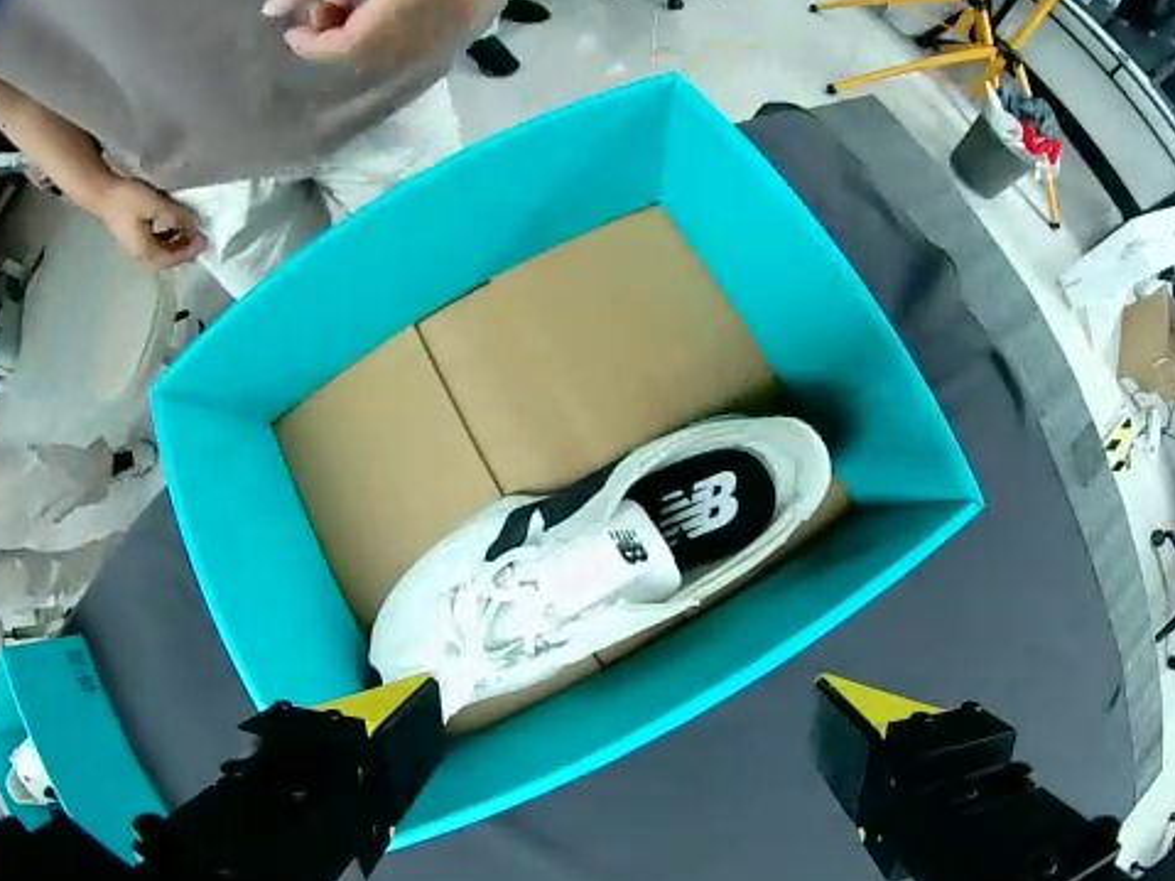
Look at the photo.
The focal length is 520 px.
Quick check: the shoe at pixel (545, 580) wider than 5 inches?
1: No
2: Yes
1

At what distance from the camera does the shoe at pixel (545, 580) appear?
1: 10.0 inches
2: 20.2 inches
1

